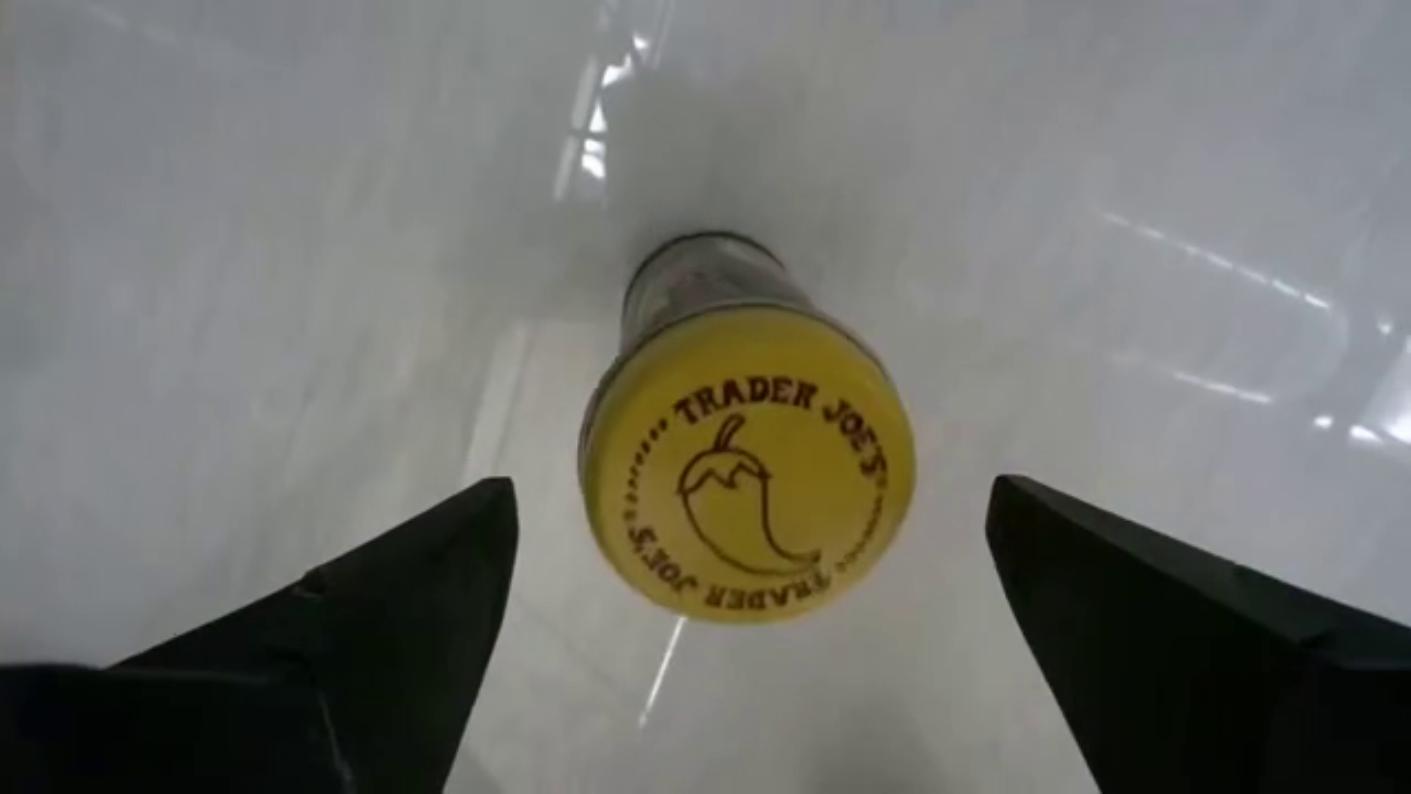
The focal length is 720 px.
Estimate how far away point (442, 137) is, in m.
0.189
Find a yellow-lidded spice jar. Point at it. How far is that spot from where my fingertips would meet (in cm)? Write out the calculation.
Where the fingertips would meet: pixel (771, 517), depth: about 10.9 cm
Yellow-lidded spice jar: pixel (746, 490), depth: about 9.7 cm
Forward = object depth - fingertip depth = 9.7 - 10.9 = -1.2 cm
Right of the fingertips: about -0.5 cm
Down from the fingertips: about -0.6 cm
Total distance = sqrt(forward^2 + right^2 + down^2) = sqrt((-1.2)^2 + (-0.5)^2 + (-0.6)^2) = 1.4 cm
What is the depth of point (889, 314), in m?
0.209
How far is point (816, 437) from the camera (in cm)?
9.6
